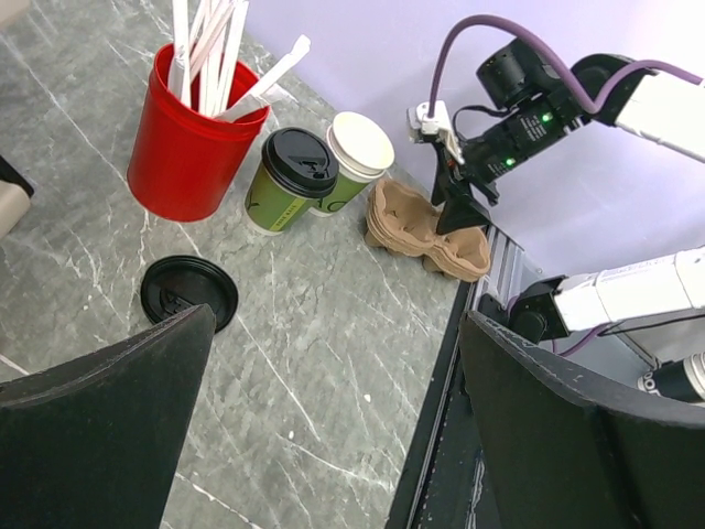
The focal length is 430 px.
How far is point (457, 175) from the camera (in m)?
0.512
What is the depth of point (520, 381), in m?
0.095
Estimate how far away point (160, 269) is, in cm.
42.1
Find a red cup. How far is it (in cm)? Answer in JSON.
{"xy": [187, 153], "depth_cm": 40.0}
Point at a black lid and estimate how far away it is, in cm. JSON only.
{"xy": [180, 281], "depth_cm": 43.2}
